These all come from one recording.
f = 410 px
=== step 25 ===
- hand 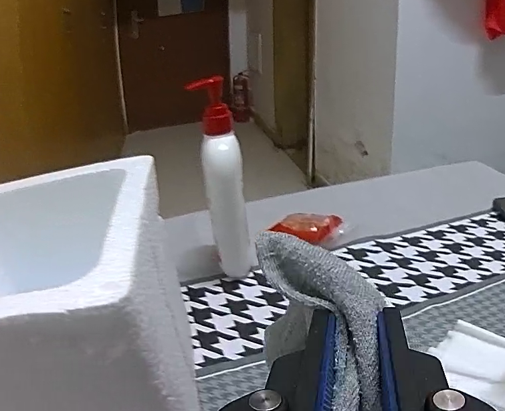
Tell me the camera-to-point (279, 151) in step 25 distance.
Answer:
2.99 m.
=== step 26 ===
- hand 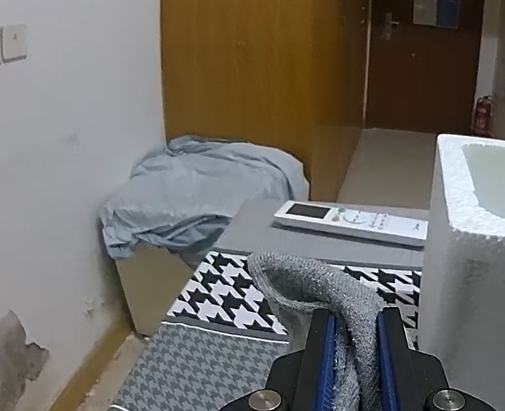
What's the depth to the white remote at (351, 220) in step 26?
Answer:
0.49 m.
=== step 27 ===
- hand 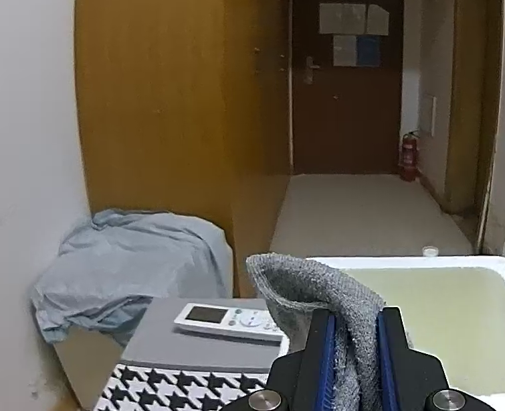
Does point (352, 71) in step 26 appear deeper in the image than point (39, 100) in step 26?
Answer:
Yes.
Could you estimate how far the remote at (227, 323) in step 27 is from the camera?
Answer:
0.50 m.
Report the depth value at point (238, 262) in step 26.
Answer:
0.45 m.
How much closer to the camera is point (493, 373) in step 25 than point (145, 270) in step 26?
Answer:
0.98 m.
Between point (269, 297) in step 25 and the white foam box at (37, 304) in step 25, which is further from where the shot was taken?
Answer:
Point (269, 297) in step 25.
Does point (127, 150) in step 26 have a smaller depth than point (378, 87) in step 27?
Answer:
Yes.
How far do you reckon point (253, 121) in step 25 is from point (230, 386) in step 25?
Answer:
3.57 m.
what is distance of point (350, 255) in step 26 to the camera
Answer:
0.45 m.
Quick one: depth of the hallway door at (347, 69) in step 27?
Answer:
3.62 m.
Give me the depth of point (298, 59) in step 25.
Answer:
2.76 m.
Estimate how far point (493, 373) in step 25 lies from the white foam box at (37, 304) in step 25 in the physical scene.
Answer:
0.30 m.
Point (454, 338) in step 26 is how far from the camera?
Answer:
0.18 m.
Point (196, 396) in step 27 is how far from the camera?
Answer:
0.40 m.
